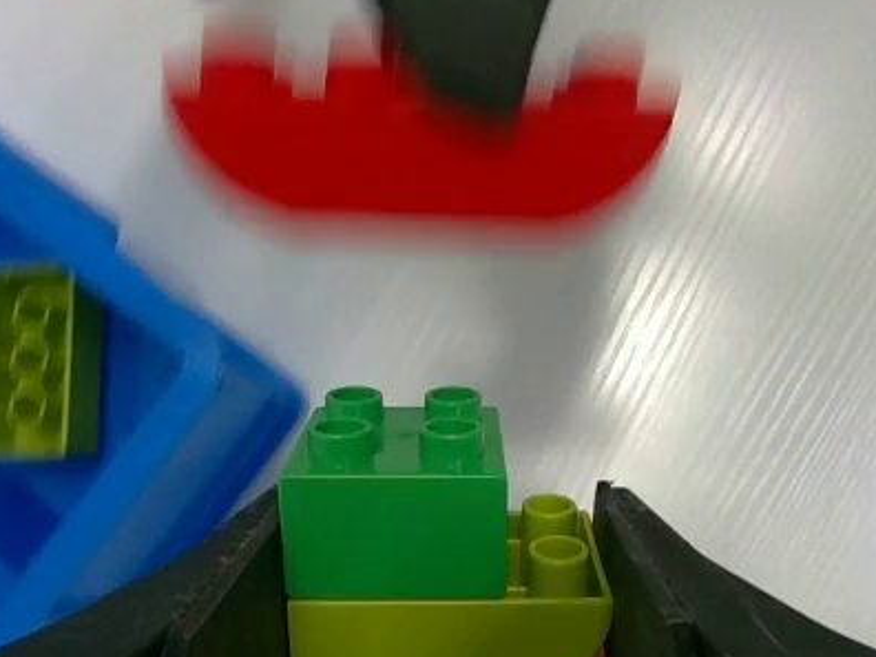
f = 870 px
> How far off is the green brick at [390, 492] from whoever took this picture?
The distance from the camera to the green brick at [390, 492] is 12.0 cm.
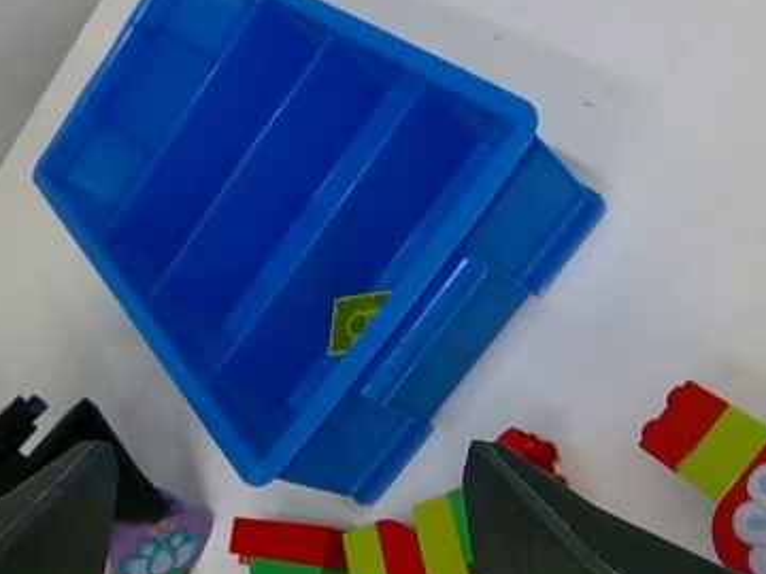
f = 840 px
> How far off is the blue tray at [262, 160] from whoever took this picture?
The distance from the camera to the blue tray at [262, 160] is 48.1 cm.
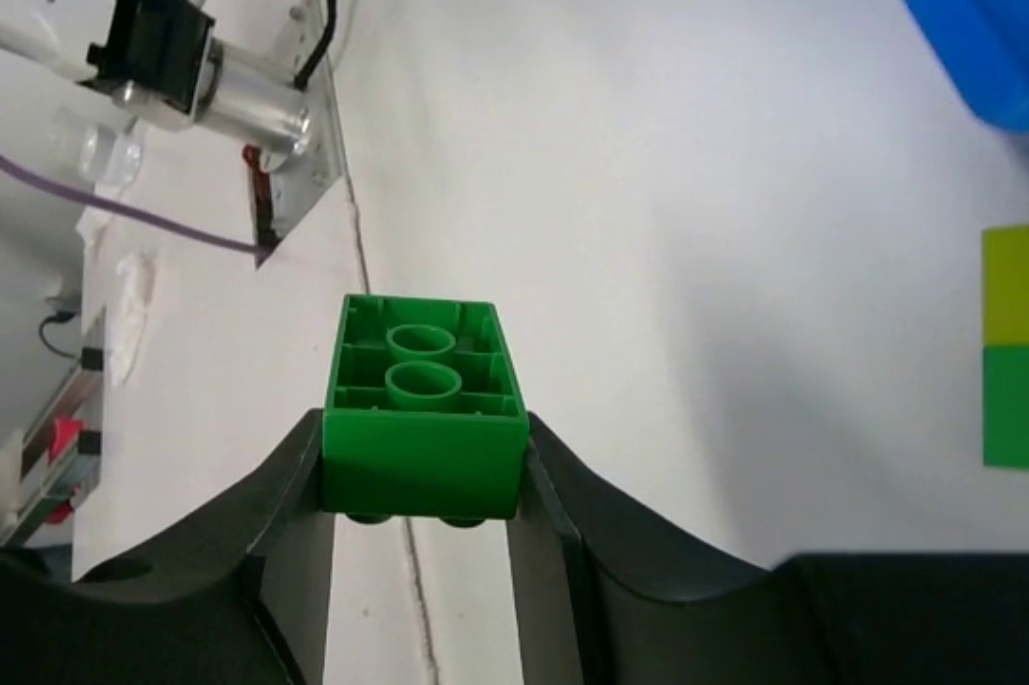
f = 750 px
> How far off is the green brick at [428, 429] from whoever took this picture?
The distance from the camera to the green brick at [428, 429] is 12.0 cm.
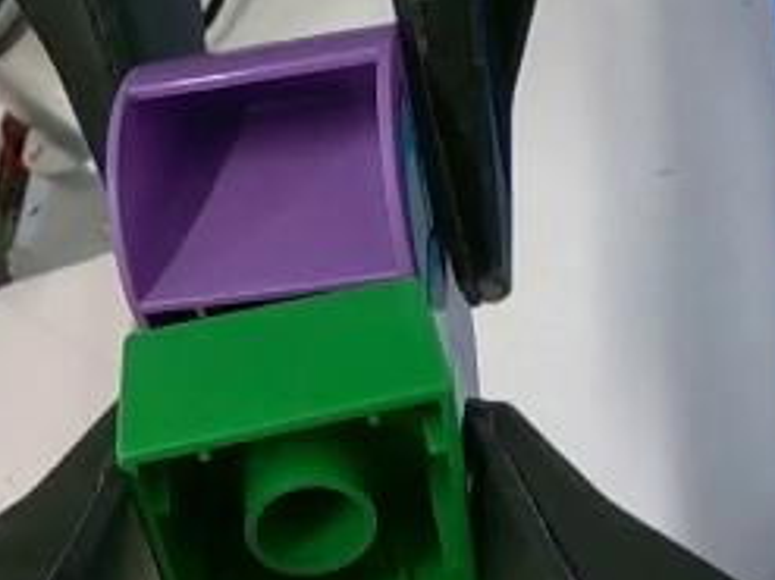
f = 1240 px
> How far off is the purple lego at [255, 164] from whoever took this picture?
The distance from the camera to the purple lego at [255, 164] is 14.5 cm.
